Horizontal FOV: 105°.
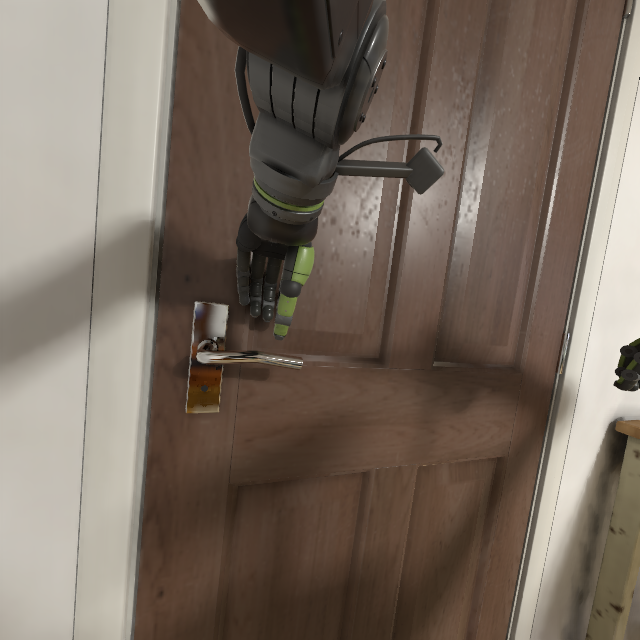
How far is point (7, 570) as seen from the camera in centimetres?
27.2

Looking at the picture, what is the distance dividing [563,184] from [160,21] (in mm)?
709

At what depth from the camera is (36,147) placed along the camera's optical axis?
245mm

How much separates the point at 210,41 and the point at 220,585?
73.9 centimetres

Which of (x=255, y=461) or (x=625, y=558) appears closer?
(x=255, y=461)

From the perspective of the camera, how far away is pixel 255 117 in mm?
315

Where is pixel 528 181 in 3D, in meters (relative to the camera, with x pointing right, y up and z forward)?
(0.403, 0.268, 0.470)

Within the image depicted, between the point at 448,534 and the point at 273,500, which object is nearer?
the point at 273,500

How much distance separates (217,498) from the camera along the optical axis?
35.0 centimetres

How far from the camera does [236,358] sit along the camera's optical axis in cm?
27.5

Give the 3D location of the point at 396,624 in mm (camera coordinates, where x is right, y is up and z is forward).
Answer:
(156, -619, 494)

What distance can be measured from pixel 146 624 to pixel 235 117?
69.4cm

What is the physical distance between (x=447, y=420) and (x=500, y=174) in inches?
18.48

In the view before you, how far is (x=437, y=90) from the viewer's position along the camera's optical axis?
389 mm

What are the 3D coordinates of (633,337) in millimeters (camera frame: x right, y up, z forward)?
(767, -43, 595)

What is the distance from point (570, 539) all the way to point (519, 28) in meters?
1.10

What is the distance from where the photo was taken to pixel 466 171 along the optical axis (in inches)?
17.10

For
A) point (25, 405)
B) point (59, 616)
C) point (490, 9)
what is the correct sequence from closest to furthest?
point (25, 405) < point (59, 616) < point (490, 9)

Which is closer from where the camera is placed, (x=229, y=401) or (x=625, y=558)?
(x=229, y=401)

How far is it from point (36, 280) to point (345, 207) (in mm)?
377

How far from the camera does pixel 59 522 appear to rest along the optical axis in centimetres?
28.2

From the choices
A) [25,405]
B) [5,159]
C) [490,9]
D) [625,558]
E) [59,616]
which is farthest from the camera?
[625,558]

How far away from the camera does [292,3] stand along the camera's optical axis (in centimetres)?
6.3
